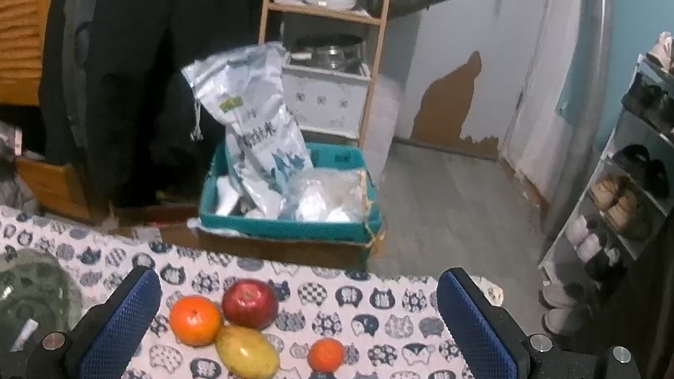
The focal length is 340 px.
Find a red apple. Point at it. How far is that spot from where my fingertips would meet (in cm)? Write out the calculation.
Where the fingertips would meet: pixel (302, 269), depth ~ 12.9 cm
Red apple: pixel (249, 302), depth ~ 38.5 cm
Forward = object depth - fingertip depth = 38.5 - 12.9 = 25.6 cm
Right of the fingertips ~ -6.3 cm
Down from the fingertips ~ 11.6 cm
Total distance = sqrt(forward**2 + right**2 + down**2) = sqrt(25.6**2 + (-6.3)**2 + 11.6**2) = 28.8 cm
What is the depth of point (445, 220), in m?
1.27
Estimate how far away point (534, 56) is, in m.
1.39
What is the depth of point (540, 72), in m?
1.37
